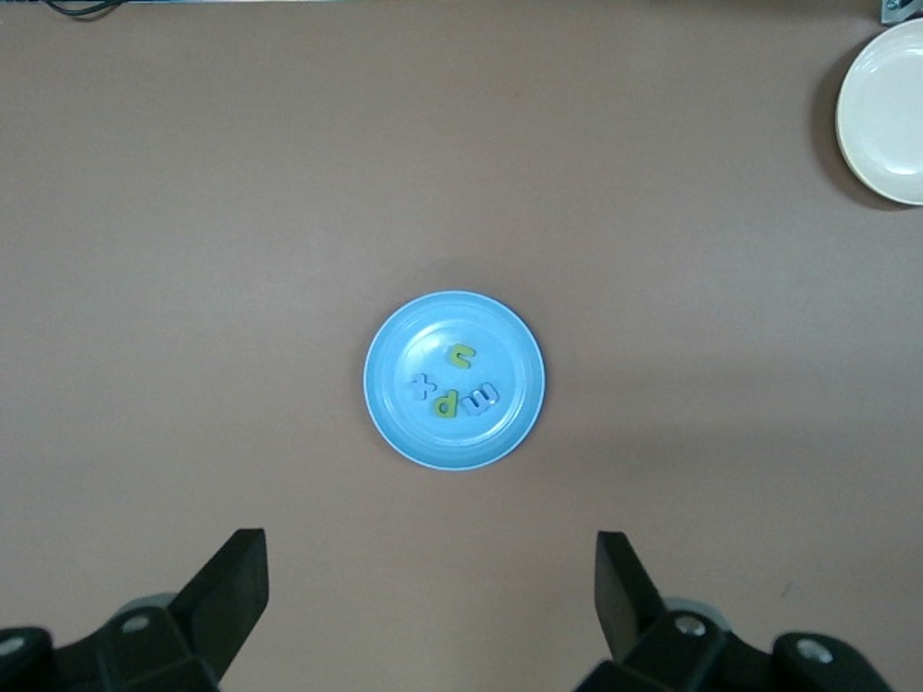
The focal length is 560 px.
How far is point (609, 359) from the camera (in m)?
0.643
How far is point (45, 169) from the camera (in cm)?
63.1
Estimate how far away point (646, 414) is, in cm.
64.6
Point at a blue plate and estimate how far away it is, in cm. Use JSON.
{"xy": [453, 364], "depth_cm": 63.7}
